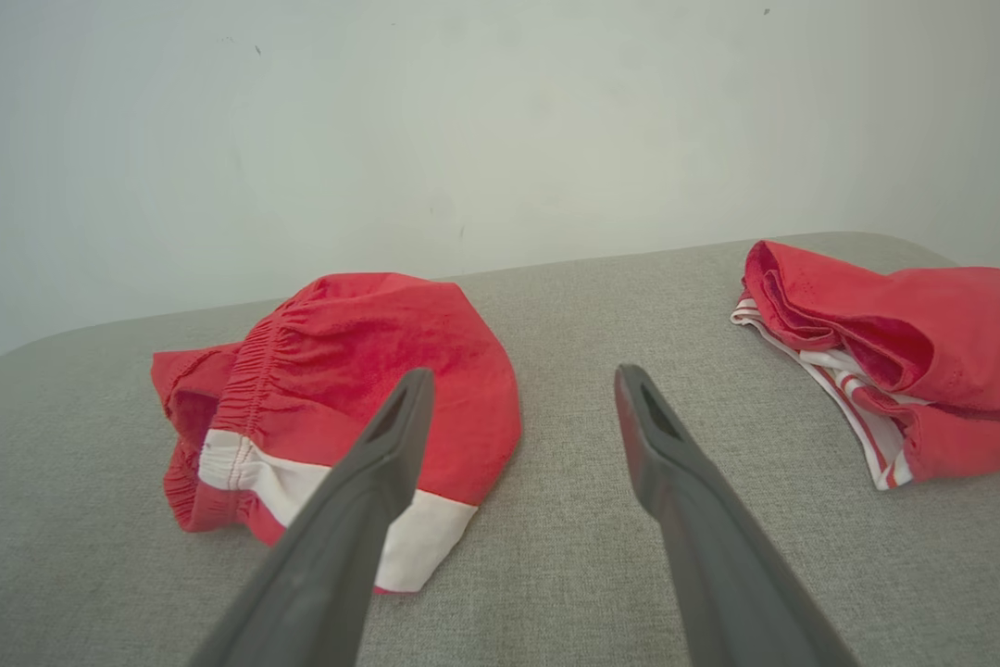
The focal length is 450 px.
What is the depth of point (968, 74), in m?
0.500
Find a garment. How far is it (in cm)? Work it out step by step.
Position in the image: (274, 396)
Edges: (154, 356), (505, 464)
Span in pixels = √((505 − 154)² + (464 − 356)²) = 367 px
Real span ≈ 17.6 cm
Distance = focal length × real span ÷ span in pixels = 450 × 17.6 ÷ 367 = 21.6 cm
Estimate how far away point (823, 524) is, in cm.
19.3
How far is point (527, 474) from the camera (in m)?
0.232
